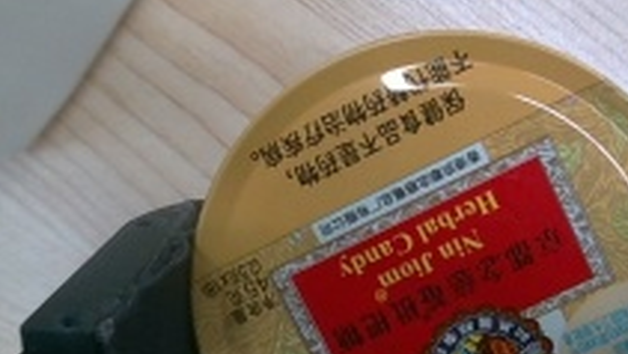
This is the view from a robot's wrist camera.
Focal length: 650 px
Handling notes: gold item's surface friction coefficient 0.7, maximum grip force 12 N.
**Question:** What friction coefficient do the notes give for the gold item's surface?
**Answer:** 0.7

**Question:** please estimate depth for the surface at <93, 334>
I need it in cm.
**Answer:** ~6.6 centimetres.

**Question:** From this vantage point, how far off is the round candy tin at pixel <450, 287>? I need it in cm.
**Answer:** ~7.8 centimetres.

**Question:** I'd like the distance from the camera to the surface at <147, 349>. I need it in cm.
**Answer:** ~7.5 centimetres.

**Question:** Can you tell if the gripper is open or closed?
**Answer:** Can't tell from this view

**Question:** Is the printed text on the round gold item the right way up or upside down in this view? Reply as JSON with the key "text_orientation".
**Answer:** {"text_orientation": "upside down"}

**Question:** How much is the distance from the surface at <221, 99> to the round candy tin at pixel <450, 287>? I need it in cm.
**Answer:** ~10.3 centimetres.

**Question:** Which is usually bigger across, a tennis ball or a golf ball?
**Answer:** A tennis ball is usually bigger across than a golf ball.

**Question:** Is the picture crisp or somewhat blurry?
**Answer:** Somewhat blurry

